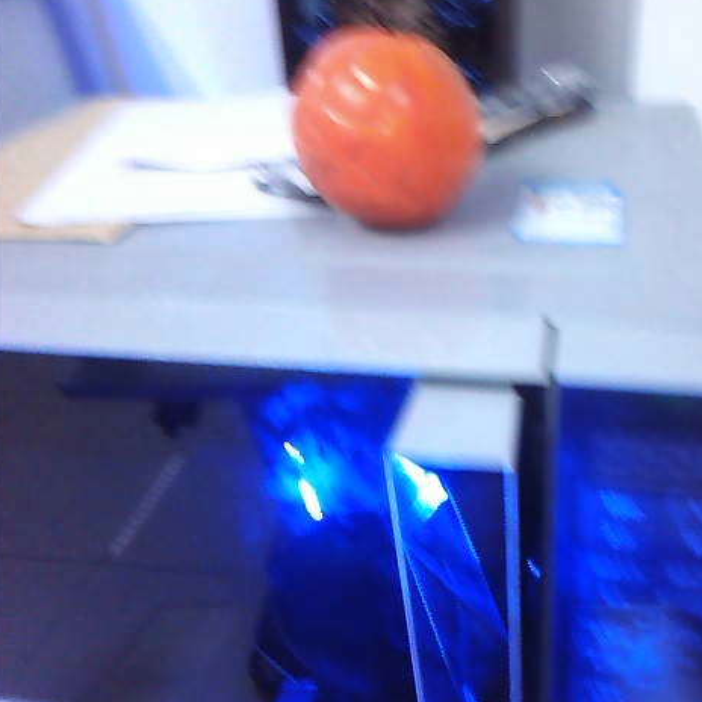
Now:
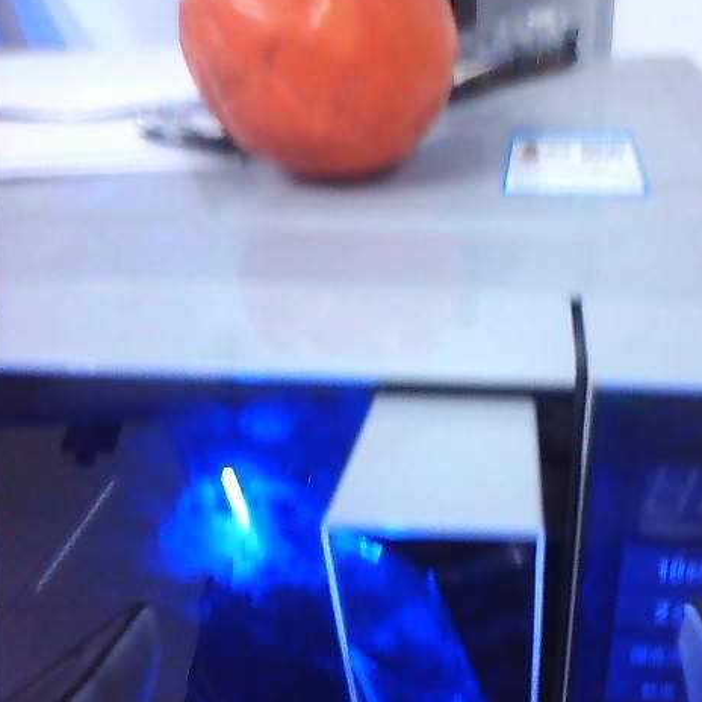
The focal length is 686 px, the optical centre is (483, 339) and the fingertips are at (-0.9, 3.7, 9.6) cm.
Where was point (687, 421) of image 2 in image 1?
[621, 408]
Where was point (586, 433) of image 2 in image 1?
[555, 413]
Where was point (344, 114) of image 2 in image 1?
[403, 191]
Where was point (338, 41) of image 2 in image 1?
[400, 145]
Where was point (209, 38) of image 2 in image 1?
[313, 140]
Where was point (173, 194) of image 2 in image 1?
[279, 236]
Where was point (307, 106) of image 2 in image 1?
[378, 186]
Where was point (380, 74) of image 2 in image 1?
[428, 164]
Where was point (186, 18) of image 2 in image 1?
[296, 124]
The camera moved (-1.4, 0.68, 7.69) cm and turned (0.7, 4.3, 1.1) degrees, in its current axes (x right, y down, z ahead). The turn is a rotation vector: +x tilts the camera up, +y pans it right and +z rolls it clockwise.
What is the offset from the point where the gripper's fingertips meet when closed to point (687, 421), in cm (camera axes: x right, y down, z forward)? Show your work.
Same point in image 1: (621, 408)
Lens distortion: small
Without the rotation = (621, 408) rotated by (-0.7, -4.3, -1.1) degrees = (570, 413)
Shift in x = 570 - 687 = -117 px
Pixels from centre = 570 - 483 = 87 px
Depth = (focal length · move right - pixels from centre · move ahead) / shift = (686 · (-1.4) - 87 · 7.69) / (-117) = (-960.4 - 669.03) / (-117) = -1629.43 / (-117) = 13.9 cm
Right of the camera = (x - centre x) · depth / focal length = (687 - 483) · 13.9 / 686 = 4.1 cm
Down from the camera = (y - centre y) · depth / focal length = (421 - 339) · 13.9 / 686 = 1.7 cm
Offset = (right, down, depth) - fingertips = (4.1, 1.7, 13.9) - (-0.9, 3.7, 9.6) = (5.0, -2.0, 4.3) cm
Between the fingers? no
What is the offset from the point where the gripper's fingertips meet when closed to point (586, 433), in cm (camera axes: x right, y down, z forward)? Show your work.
Same point in image 1: (555, 413)
Lens distortion: small
Without the rotation = (555, 413) rotated by (-0.7, -4.3, -1.1) degrees = (505, 420)
Shift in x = 505 - 586 = -81 px
Pixels from centre = 505 - 483 = 22 px
Depth = (focal length · move right - pixels from centre · move ahead) / shift = (686 · (-1.4) - 22 · 7.69) / (-81) = (-960.4 - 169.18) / (-81) = -1129.58 / (-81) = 13.9 cm
Right of the camera = (x - centre x) · depth / focal length = (586 - 483) · 13.9 / 686 = 2.1 cm
Down from the camera = (y - centre y) · depth / focal length = (433 - 339) · 13.9 / 686 = 1.9 cm
Offset = (right, down, depth) - fingertips = (2.1, 1.9, 13.9) - (-0.9, 3.7, 9.6) = (3.0, -1.8, 4.3) cm
Between the fingers? no
